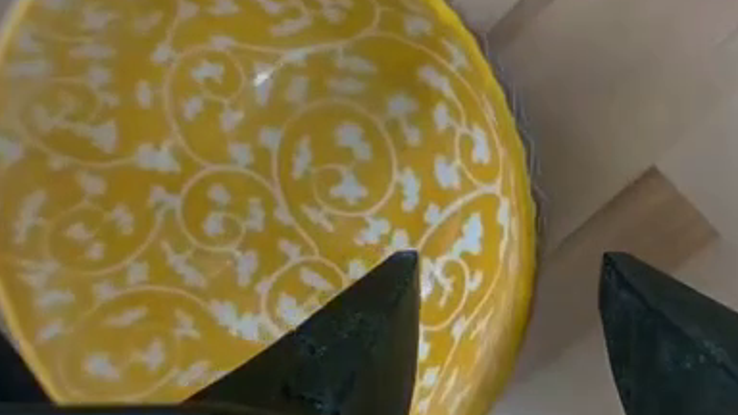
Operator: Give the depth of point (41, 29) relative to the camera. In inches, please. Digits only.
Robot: 5.3
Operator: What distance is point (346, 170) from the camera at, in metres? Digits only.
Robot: 0.157
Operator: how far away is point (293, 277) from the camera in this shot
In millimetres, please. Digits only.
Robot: 163
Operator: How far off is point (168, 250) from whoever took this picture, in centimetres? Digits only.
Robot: 15.9
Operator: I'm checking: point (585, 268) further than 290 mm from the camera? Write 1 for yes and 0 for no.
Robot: 0
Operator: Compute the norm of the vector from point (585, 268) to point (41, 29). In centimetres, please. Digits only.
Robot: 12.8
